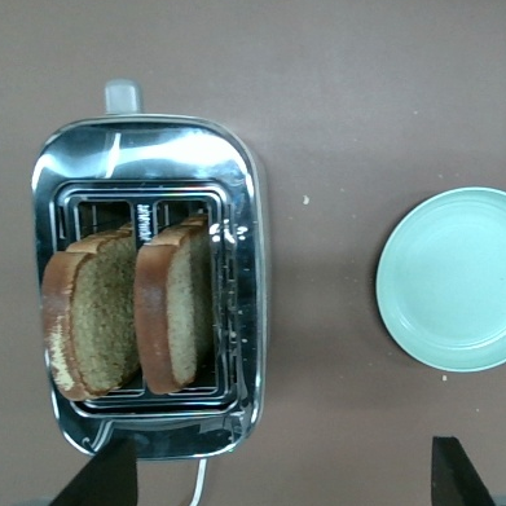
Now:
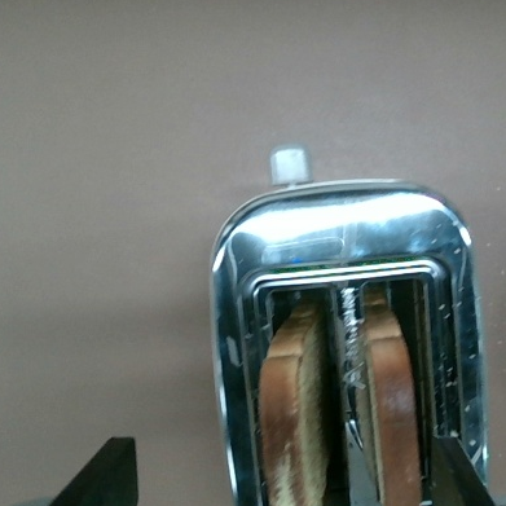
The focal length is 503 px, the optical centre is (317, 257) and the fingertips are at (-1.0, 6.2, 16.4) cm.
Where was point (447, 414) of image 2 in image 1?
[225, 315]
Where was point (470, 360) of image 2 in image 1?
[245, 272]
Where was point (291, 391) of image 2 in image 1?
[68, 277]
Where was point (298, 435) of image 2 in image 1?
[70, 311]
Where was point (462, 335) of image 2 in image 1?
[238, 251]
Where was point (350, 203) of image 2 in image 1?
[146, 133]
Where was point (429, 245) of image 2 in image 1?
[211, 173]
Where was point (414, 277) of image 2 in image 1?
[201, 200]
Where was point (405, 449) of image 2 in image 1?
[153, 329]
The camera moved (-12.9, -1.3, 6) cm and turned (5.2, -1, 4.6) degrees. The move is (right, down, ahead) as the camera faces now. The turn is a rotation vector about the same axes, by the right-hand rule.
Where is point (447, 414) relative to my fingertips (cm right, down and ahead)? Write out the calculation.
Match in image 1: (225, 315)
Lens distortion: small
Corrected for the turn = (225, 315) rotated by (-5.2, 1, -4.6) degrees = (240, 369)
Disparity in x = 240 - 447 = -207 px
Pixels from centre = 240 - 317 = -77 px
Depth = (focal length · move right - pixels from centre · move ahead) / disparity = (503 · (-12.9) - (-77) · 6) / (-207) = (-6488.7 - (-462)) / (-207) = -6026.7 / (-207) = 29.1 cm
Right of the camera = (x - centre x) · depth / focal length = (447 - 317) · 29.1 / 503 = 7.5 cm
Down from the camera = (y - centre y) · depth / focal length = (414 - 257) · 29.1 / 503 = 9.1 cm
From the fingertips = (right, down, depth) - fingertips = (7.5, 9.1, 29.1) - (-1.0, 6.2, 16.4) = (8.5, 2.9, 12.7) cm
Between the fingers? no
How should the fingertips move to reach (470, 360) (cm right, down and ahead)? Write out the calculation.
Match in image 1: (245, 272)
Lens distortion: small
Corrected for the turn = (245, 272) rotated by (-5.2, 1, -4.6) degrees = (257, 323)
Disparity in x = 257 - 470 = -213 px
Pixels from centre = 257 - 317 = -60 px
Depth = (focal length · move right - pixels from centre · move ahead) / disparity = (503 · (-12.9) - (-60) · 6) / (-213) = (-6488.7 - (-360)) / (-213) = -6128.7 / (-213) = 28.8 cm
Right of the camera = (x - centre x) · depth / focal length = (470 - 317) · 28.8 / 503 = 8.8 cm
Down from the camera = (y - centre y) · depth / focal length = (360 - 257) · 28.8 / 503 = 5.9 cm
From the fingertips = (right, down, depth) - fingertips = (8.8, 5.9, 28.8) - (-1.0, 6.2, 16.4) = (9.8, -0.3, 12.4) cm
Between the fingers? no
